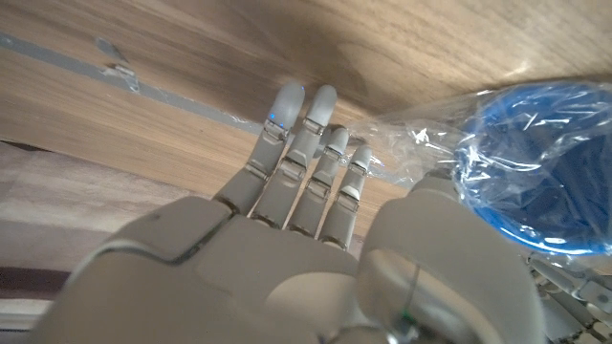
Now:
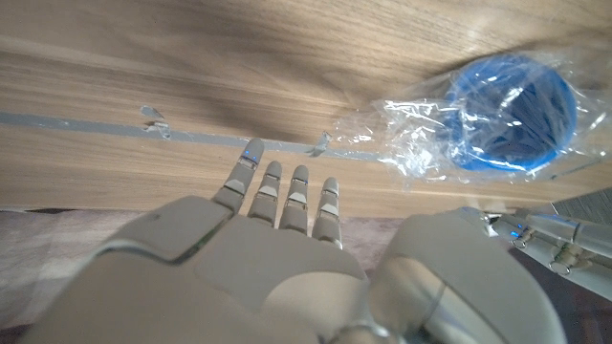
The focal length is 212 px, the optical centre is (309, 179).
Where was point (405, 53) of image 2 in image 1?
[465, 38]
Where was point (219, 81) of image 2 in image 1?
[194, 23]
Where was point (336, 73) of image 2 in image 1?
[357, 48]
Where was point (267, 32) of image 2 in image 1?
out of view
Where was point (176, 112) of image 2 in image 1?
[142, 57]
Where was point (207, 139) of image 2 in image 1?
[185, 104]
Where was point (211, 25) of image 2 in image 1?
out of view
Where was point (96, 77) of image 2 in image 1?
out of view
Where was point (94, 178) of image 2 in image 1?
[60, 120]
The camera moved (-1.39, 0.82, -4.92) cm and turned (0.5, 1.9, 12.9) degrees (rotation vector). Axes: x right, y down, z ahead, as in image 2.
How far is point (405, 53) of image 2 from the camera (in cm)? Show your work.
In image 1: (465, 38)
Lens distortion: small, but non-square pixels can throw off triangulation
Estimated depth ≈ 15.4 cm
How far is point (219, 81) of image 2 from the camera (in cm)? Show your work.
In image 1: (194, 23)
Lens distortion: small, but non-square pixels can throw off triangulation
Estimated depth ≈ 16.6 cm
